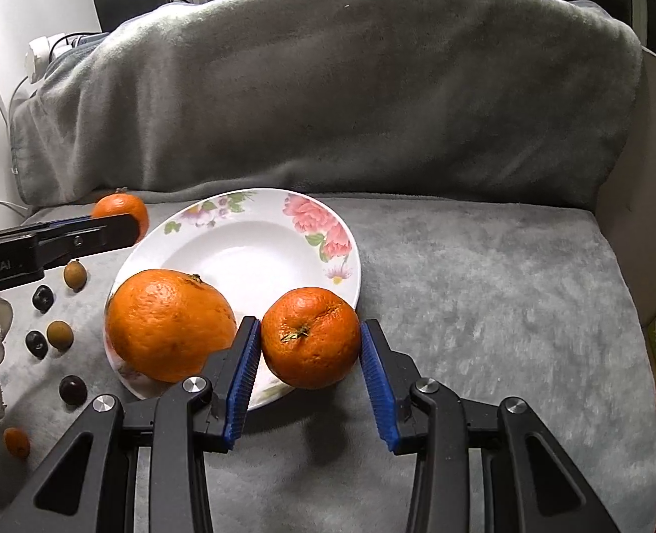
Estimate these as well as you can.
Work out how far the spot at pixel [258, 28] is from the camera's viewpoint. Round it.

18cm or so.

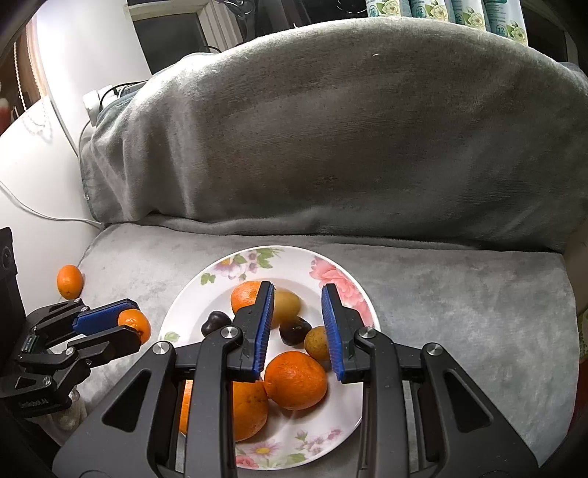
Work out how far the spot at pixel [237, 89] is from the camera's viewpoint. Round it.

14cm or so.

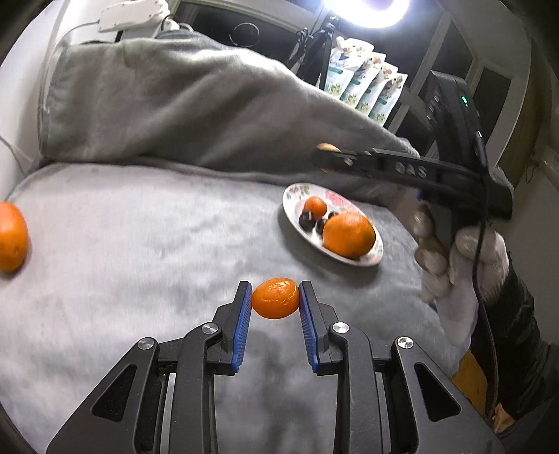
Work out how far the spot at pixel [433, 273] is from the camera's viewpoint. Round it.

15cm or so.

